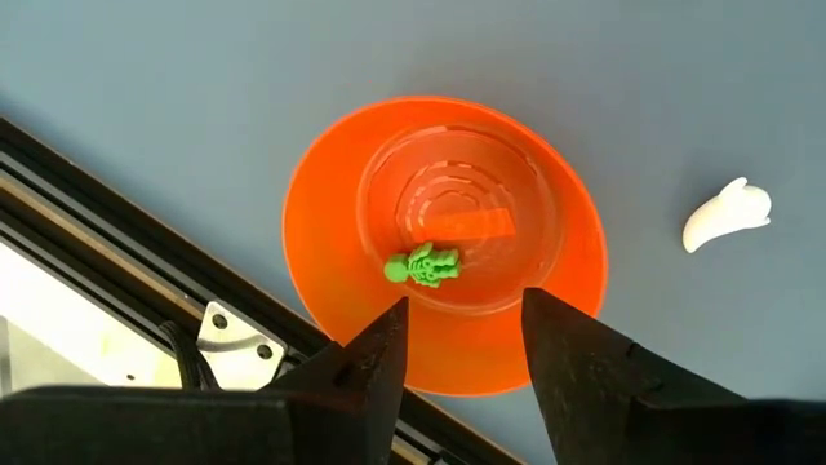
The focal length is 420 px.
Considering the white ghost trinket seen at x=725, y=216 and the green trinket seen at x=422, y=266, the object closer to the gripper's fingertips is the green trinket.
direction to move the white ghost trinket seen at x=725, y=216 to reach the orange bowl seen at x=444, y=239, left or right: left
